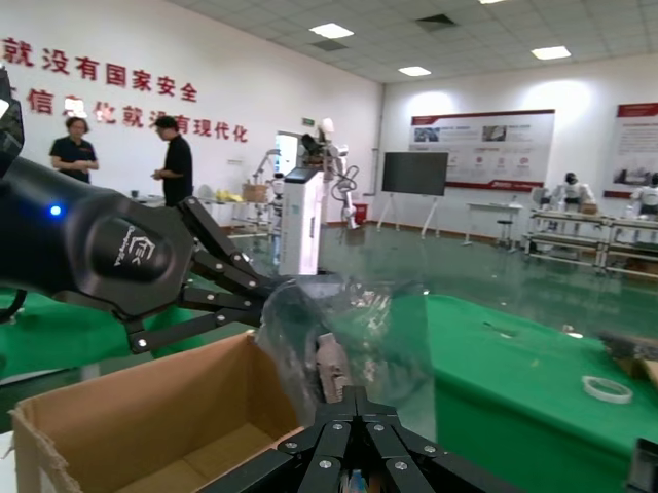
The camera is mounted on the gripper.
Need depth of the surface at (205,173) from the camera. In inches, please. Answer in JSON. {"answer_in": 247}
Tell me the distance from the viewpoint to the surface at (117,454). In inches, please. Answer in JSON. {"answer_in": 19}
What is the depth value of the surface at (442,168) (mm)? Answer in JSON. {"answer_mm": 7101}
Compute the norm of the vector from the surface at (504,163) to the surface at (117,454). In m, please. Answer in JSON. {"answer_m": 7.33}
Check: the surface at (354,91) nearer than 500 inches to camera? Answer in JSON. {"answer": true}
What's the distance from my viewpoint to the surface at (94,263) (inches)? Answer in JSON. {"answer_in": 8}
